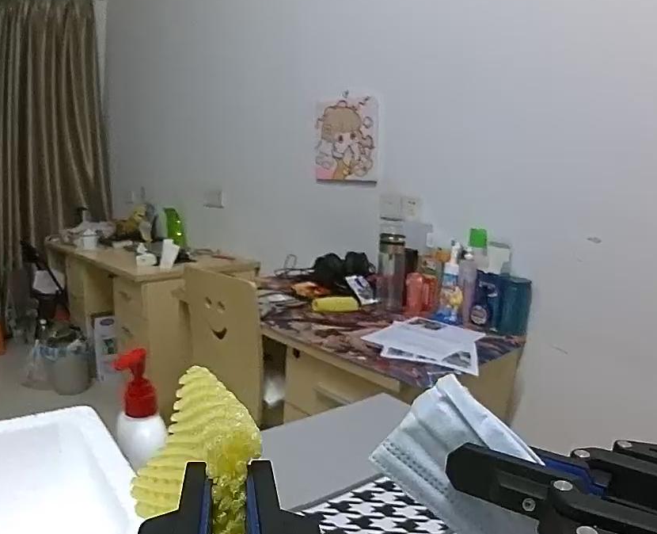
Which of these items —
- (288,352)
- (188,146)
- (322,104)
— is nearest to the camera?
(288,352)

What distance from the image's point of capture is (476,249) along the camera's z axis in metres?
1.34

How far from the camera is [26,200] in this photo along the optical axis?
10.282 feet

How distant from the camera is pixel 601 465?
0.508 ft

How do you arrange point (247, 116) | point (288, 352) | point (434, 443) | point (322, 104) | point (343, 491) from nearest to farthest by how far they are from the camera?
point (434, 443) < point (343, 491) < point (288, 352) < point (322, 104) < point (247, 116)

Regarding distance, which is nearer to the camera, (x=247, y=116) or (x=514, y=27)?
(x=514, y=27)

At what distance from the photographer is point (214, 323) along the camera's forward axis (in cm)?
130.5

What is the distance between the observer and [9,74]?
9.477 ft

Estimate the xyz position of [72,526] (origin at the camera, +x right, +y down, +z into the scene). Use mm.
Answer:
(-193, 198, 299)

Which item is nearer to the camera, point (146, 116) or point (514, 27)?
point (514, 27)

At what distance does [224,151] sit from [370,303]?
1252mm

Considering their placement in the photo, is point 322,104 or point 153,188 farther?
point 153,188

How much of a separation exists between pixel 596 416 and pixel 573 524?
3.998 feet

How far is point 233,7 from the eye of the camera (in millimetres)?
2140

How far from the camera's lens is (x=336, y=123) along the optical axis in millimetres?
1734

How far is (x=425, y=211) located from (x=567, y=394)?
685 millimetres

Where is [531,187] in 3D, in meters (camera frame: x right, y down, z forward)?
(0.556, -0.229, 1.241)

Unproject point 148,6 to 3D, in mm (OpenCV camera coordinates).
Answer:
(-1092, -1818, 2820)

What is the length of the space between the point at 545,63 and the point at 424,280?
2.345ft

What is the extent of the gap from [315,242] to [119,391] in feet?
4.41

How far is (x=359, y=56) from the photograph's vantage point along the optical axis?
63.91 inches

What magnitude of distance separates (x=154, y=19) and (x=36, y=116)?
1219 millimetres

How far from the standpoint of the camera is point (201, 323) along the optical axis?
4.456 ft
